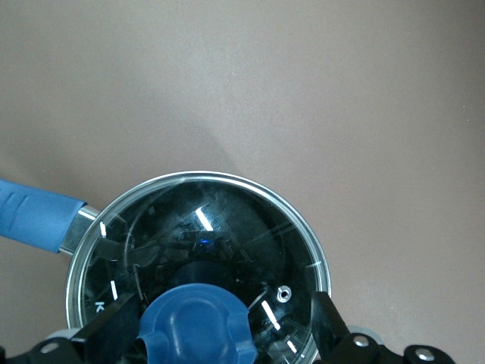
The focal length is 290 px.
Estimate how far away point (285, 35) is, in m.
0.268
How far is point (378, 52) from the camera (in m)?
0.275
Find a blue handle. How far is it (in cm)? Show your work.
Pixel: (38, 216)
Endpoints: (28, 243), (42, 191)
Size in the image = √((42 − 28)² + (243 − 191)²) = 54 px
True size ≈ 3.5 cm
Distance from the camera = focal length × true size ÷ size in the image = 290 × 3.5 ÷ 54 = 18.8 cm
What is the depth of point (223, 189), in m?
0.203
